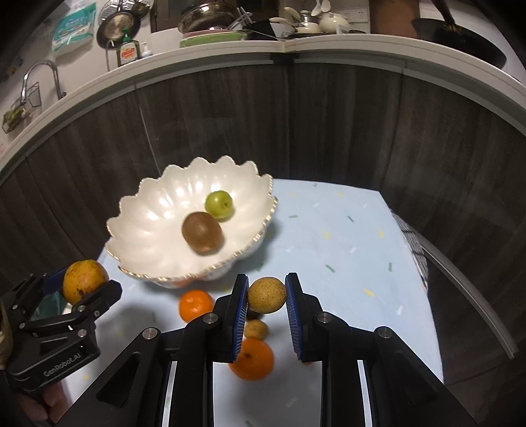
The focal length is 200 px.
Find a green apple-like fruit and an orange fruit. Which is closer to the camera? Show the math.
Green apple-like fruit: at (220, 203), depth ≈ 31.8 cm
Orange fruit: at (254, 364), depth ≈ 15.8 cm
Depths: 15.8 < 31.8
Closer to the camera: orange fruit
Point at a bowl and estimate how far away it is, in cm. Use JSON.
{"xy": [148, 246], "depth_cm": 30.1}
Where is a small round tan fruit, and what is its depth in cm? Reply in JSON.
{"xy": [267, 294], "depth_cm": 10.3}
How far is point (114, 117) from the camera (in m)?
0.349
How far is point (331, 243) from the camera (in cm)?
29.9
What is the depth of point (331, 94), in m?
0.408
